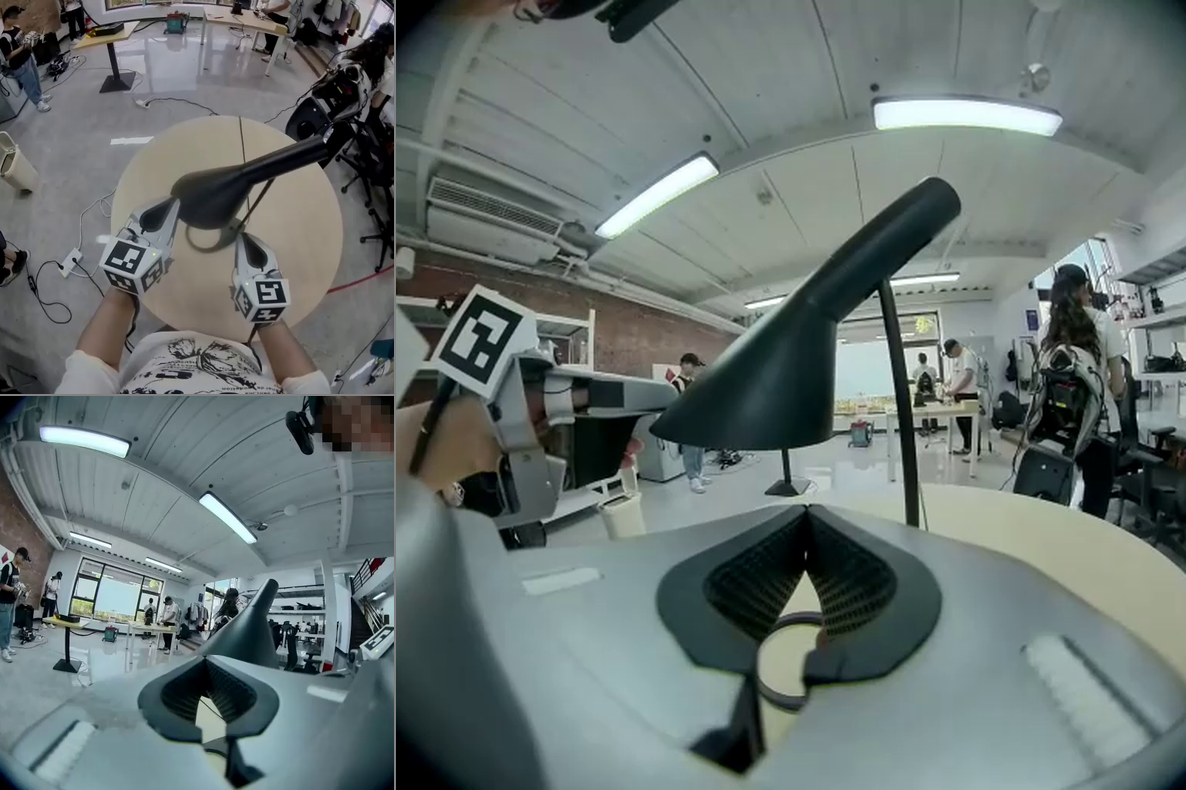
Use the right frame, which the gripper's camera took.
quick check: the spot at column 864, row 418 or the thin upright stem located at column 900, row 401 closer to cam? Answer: The thin upright stem located at column 900, row 401.
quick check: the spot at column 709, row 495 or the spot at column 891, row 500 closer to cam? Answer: The spot at column 891, row 500.
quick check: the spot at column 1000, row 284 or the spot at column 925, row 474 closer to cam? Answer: The spot at column 925, row 474.
